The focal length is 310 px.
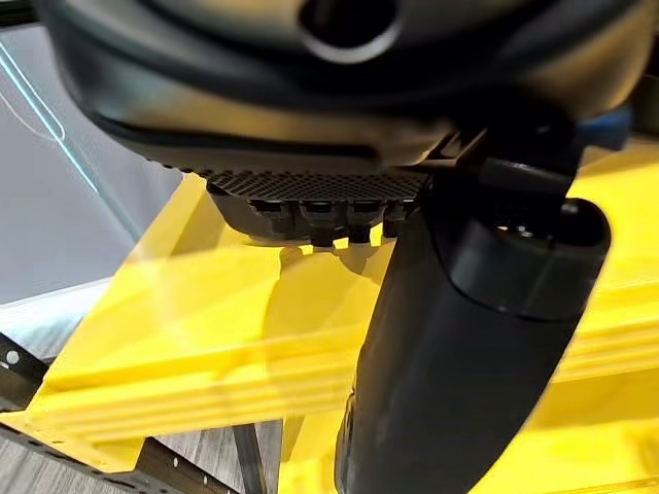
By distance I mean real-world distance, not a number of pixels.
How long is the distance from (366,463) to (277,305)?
89 millimetres

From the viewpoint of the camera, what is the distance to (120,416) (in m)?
0.19

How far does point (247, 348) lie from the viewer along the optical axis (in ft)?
0.54

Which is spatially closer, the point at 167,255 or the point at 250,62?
the point at 250,62

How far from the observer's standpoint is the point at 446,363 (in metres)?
0.07

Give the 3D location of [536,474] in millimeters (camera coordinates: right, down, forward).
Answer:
(255, 285, 402)

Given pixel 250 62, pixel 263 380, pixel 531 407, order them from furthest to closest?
1. pixel 263 380
2. pixel 531 407
3. pixel 250 62

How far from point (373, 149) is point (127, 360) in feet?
0.61

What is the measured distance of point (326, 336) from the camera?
0.16m

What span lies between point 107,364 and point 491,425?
0.658 ft

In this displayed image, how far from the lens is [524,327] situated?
64 mm

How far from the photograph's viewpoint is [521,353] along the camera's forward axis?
6.6 cm

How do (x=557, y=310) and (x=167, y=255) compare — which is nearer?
(x=557, y=310)

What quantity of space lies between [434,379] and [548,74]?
64 millimetres

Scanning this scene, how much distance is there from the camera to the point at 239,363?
17.3 centimetres

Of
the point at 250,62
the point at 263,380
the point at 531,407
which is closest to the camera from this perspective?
the point at 250,62

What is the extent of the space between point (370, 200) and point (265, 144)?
0.118 feet

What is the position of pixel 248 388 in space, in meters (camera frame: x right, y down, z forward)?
(-0.053, 0.072, 0.172)

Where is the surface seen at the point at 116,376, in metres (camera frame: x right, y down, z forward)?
(-0.133, 0.069, 0.181)

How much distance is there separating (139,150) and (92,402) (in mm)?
189

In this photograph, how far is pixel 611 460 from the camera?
39.5cm

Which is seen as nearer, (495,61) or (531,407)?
(495,61)

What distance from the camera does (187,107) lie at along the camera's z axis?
0.05m
